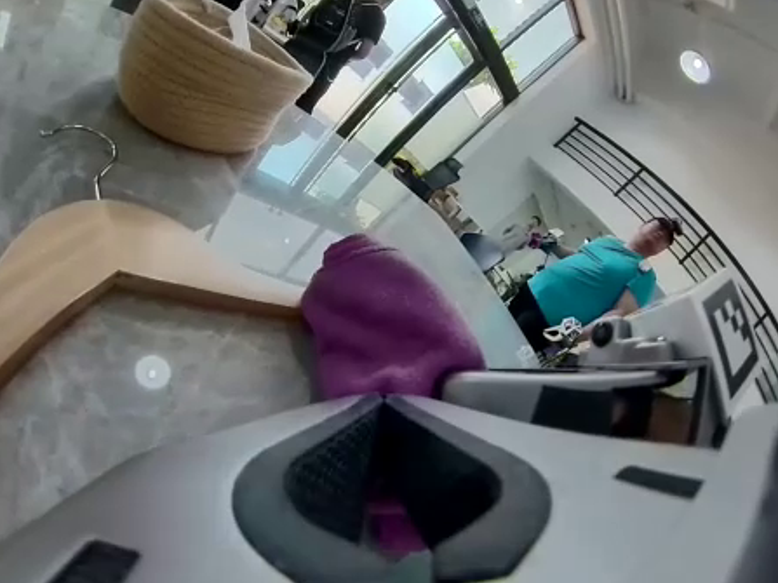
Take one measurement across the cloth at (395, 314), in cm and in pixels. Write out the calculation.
Physical size ≈ 7.4 cm
Edge pixels: (314, 333), (448, 302)
Size in pixels = sqrt((448 - 314)^2 + (333 - 302)^2) = 138 px
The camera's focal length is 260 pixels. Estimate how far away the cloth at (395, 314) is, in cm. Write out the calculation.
Depth = focal length * physical size / size in pixels = 260 * 7.4 / 138 = 13.9 cm
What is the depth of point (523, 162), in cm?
434.1
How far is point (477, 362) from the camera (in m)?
0.12
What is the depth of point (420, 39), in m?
2.68
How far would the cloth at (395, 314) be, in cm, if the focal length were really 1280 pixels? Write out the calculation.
Depth = focal length * physical size / size in pixels = 1280 * 7.4 / 138 = 68.6 cm
